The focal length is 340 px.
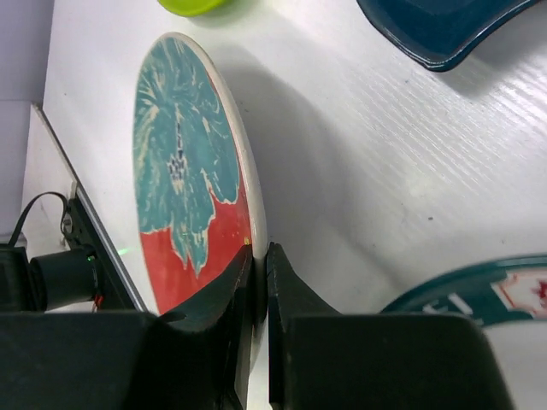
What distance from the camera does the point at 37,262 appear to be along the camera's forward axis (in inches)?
14.01

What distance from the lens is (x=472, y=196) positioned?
0.135m

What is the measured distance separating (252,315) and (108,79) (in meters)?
0.309

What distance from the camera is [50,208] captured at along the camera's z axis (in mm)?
501

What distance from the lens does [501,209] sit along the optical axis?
0.424 ft

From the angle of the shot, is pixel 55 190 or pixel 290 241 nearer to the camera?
pixel 290 241

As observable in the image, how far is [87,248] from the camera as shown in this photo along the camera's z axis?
39.6cm

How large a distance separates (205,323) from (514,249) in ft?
0.401

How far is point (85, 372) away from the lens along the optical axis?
0.031m

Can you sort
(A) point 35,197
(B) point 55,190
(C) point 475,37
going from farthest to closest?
(A) point 35,197
(B) point 55,190
(C) point 475,37

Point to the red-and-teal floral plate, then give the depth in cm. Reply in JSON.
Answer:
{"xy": [179, 162], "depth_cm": 22.9}

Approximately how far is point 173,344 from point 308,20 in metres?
0.177

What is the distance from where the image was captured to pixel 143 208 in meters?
0.271

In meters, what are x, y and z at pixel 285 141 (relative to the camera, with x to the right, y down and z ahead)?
(0.006, -0.038, 0.196)

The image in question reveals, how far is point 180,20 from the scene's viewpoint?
0.244 metres

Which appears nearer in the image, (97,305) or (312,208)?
(312,208)

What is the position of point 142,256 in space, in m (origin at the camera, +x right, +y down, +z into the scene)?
(-0.132, 0.049, 0.333)

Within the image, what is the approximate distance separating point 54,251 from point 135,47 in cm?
37.9
